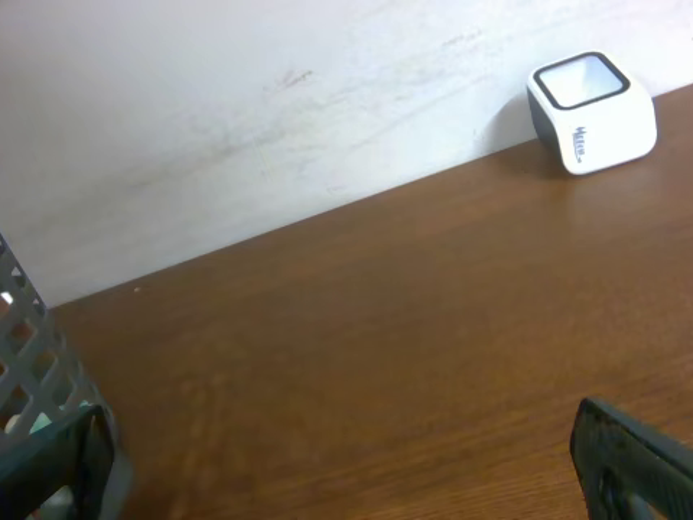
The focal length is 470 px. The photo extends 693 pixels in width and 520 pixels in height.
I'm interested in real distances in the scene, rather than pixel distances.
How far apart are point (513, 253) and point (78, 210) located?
576 mm

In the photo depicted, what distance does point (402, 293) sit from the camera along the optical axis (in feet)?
1.389

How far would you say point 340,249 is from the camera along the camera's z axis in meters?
0.538

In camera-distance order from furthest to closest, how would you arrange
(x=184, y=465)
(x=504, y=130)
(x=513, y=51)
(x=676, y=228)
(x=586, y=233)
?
(x=504, y=130) > (x=513, y=51) > (x=586, y=233) > (x=676, y=228) > (x=184, y=465)

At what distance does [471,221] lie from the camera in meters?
0.484

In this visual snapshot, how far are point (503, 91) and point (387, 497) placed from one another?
1.607 ft

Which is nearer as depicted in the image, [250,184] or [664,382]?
[664,382]

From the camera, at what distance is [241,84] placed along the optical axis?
1.877 feet

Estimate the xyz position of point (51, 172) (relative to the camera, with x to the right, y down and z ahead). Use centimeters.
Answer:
(-39.8, -11.8, 62.6)

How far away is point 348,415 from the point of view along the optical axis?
32.6cm

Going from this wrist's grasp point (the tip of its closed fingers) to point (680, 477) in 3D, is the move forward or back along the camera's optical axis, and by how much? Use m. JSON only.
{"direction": "back", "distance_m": 0.029}

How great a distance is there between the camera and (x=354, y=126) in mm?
594

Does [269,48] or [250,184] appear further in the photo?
[250,184]

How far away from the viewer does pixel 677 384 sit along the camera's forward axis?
0.259m

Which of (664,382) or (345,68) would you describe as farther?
(345,68)

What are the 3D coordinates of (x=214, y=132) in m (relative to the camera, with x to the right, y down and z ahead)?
(-0.169, -0.163, 0.598)

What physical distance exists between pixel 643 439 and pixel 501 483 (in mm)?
196

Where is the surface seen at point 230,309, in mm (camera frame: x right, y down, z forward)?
(-126, 54, 509)

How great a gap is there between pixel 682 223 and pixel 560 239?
8.9cm

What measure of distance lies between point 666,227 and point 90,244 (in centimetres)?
69.7

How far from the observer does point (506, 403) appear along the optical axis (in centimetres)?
28.8

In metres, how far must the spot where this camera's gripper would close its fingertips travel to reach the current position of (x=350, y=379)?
0.266

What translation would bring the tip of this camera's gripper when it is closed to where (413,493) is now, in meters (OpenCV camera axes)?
(0.039, 0.096, 0.165)

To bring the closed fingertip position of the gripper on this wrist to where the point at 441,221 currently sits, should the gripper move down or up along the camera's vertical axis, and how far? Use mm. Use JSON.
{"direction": "up", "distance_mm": 75}

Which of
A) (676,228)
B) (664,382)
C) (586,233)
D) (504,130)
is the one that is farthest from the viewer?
(504,130)

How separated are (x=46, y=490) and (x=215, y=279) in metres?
0.522

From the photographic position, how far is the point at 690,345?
27.6 cm
